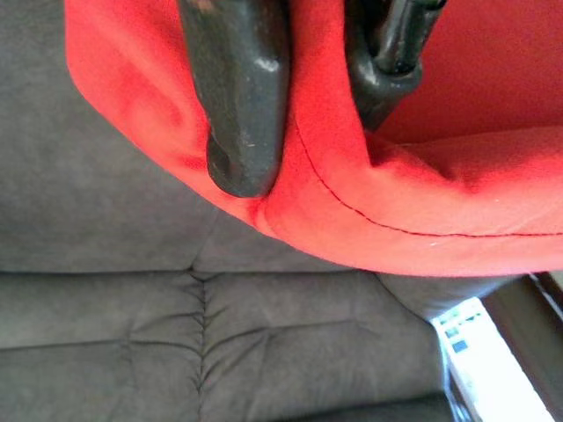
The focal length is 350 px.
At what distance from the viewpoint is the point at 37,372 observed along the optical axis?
0.582 metres

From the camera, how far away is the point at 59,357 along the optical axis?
602 millimetres

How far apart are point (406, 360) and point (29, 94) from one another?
36.77 inches

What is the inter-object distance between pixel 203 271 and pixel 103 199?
0.342 m

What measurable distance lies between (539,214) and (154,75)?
90 mm

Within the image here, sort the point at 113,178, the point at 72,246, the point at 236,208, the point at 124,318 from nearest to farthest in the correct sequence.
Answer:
the point at 236,208 < the point at 113,178 < the point at 72,246 < the point at 124,318

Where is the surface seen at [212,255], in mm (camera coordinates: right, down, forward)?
(-149, 95, 721)

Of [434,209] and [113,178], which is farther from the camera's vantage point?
[113,178]

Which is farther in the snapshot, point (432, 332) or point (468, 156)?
point (432, 332)

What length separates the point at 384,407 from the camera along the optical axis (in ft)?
2.762

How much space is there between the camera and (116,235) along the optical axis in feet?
1.850

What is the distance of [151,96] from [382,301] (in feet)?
2.984

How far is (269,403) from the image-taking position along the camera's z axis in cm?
74.1

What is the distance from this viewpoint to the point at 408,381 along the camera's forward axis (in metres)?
0.883

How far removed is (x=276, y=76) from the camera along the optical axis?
5.3 centimetres

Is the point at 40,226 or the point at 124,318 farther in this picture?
the point at 124,318

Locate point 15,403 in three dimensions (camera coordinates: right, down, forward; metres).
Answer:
(-0.433, 0.312, 0.557)

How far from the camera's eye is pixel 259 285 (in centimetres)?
80.3

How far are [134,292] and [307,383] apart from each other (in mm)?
426

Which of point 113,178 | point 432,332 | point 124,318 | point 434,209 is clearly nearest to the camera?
point 434,209

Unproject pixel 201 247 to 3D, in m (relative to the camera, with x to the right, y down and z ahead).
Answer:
(-0.165, 0.076, 0.695)

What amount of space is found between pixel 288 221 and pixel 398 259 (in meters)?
0.026

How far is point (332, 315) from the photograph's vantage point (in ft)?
2.774
